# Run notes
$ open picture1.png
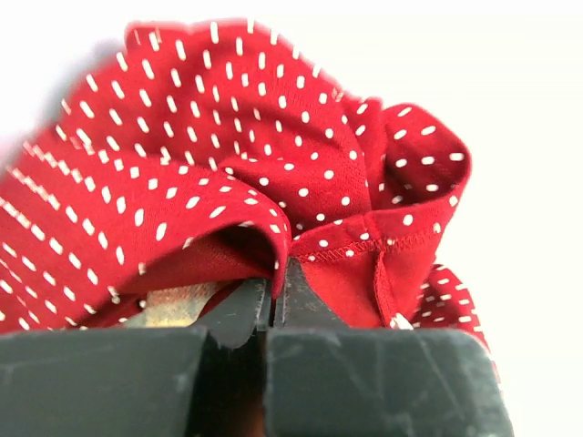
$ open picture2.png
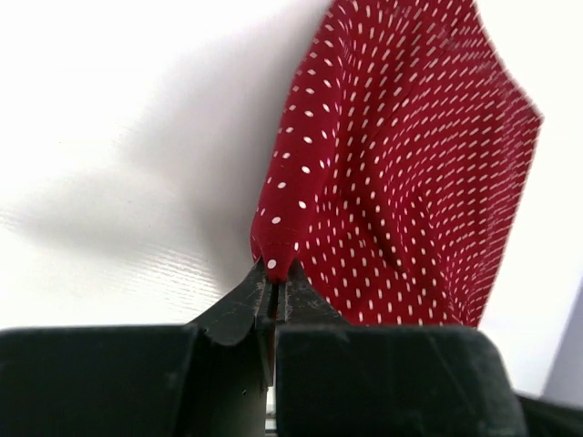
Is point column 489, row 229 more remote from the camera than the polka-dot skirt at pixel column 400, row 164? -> yes
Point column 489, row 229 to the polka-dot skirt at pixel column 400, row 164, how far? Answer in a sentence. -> The distance of point column 489, row 229 from the polka-dot skirt at pixel column 400, row 164 is about 6.6 inches.
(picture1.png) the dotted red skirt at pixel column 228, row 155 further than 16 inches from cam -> no
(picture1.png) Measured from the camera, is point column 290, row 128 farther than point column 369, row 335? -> yes
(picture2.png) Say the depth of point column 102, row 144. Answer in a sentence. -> Measured from the camera, point column 102, row 144 is 8.6 inches away.
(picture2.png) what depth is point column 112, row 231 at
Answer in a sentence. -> Seen from the camera, point column 112, row 231 lies at a depth of 9.1 inches.
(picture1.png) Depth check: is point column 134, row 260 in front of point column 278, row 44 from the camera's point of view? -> yes
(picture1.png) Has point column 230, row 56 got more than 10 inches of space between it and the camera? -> no
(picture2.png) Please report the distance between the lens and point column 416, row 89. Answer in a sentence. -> The photo places point column 416, row 89 at a depth of 12.4 inches.
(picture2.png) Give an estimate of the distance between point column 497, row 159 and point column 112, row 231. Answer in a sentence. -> Point column 112, row 231 lies at a distance from point column 497, row 159 of about 15.3 inches.
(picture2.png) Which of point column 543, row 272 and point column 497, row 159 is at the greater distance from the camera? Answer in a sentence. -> Comparing point column 543, row 272 with point column 497, row 159, the object at greater depth is point column 543, row 272.
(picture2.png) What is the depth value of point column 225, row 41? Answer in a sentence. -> Point column 225, row 41 appears at a camera distance of 9.7 inches.
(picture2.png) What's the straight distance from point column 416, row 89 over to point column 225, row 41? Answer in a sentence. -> The segment joining point column 416, row 89 and point column 225, row 41 has a length of 6.7 inches.
